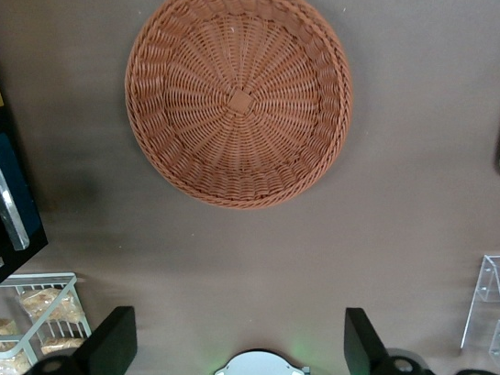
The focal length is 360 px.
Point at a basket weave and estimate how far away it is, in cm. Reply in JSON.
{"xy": [239, 93], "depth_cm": 48.8}
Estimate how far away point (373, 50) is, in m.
0.471
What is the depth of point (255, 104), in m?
0.495
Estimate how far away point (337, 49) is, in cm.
42.1
